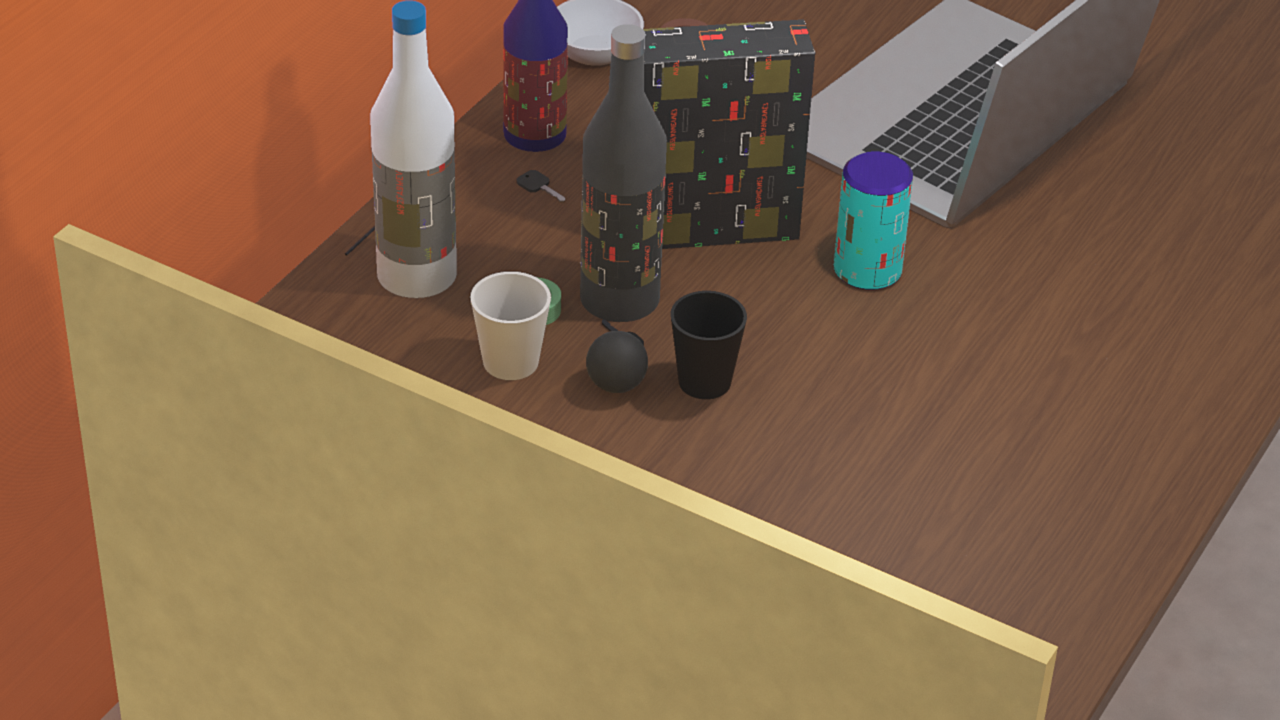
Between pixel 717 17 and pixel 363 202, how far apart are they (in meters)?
0.577

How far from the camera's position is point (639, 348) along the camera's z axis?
98.73 inches

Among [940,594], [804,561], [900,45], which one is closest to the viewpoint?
[804,561]

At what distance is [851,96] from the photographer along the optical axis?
2.873 meters

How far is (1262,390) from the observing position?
8.407 ft

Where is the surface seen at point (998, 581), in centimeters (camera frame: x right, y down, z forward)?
(30.6, 18.9, 236.7)

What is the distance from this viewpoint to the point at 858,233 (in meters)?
2.610

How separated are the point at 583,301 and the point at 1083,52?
56.5cm

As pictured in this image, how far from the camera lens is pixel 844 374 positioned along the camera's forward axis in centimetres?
256.3

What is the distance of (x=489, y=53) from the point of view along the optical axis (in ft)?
11.482

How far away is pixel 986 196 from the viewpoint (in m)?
2.760

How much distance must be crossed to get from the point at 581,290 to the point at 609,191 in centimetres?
14.4

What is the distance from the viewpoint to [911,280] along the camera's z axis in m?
2.668

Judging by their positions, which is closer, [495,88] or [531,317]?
[531,317]

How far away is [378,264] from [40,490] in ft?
1.824

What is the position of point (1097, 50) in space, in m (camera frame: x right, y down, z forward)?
(0.458, -0.310, 2.776)

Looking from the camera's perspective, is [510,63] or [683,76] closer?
[683,76]
